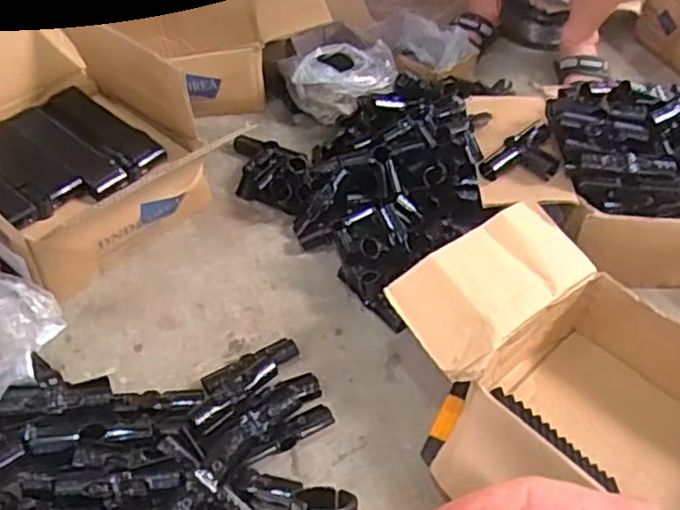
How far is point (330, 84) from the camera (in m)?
1.210
